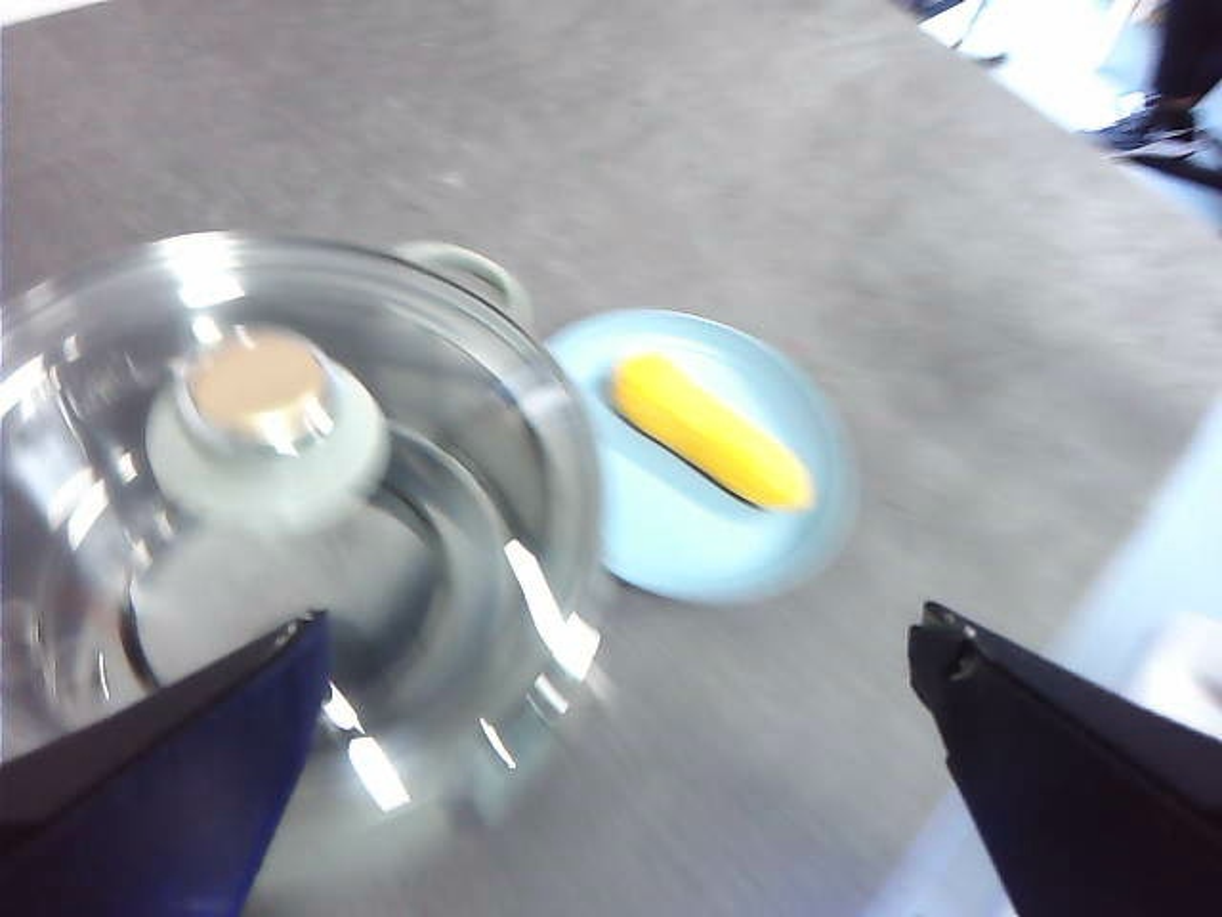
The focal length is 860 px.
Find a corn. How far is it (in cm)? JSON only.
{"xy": [655, 396], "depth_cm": 50.1}
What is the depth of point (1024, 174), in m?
0.770
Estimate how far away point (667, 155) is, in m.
0.678
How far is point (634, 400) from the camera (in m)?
0.506
